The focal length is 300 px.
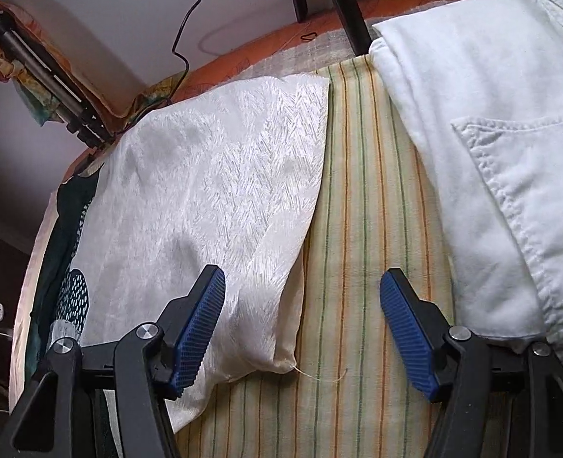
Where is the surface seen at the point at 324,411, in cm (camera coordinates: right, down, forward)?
(1.7, 8.0, 11.5)

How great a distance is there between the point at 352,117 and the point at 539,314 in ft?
0.486

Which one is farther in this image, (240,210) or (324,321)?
(240,210)

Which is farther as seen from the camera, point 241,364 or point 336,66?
point 336,66

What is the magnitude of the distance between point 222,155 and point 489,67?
17.5 cm

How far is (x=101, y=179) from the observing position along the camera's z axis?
1.166ft

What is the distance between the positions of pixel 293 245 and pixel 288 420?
8.4 centimetres

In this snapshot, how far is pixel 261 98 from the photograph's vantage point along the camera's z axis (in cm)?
21.1

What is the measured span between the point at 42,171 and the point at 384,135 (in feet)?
2.840

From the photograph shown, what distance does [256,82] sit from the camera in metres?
0.222

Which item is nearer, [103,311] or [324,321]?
[324,321]

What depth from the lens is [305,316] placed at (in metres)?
0.141

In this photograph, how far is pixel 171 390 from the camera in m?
0.065

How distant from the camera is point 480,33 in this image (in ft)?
0.338

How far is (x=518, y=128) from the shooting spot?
8.0 cm

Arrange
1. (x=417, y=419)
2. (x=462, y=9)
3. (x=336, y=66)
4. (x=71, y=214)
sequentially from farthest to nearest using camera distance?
(x=71, y=214), (x=336, y=66), (x=462, y=9), (x=417, y=419)

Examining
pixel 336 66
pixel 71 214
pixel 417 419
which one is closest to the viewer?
pixel 417 419

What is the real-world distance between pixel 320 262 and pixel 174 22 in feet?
1.102

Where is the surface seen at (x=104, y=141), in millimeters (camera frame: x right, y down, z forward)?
(-298, -137, 431)

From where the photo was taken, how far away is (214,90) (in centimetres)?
24.4

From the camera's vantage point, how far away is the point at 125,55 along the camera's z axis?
337 millimetres

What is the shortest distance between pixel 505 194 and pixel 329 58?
0.618ft

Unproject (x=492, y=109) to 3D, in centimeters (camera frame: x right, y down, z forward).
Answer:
(8.1, -4.4, 8.9)
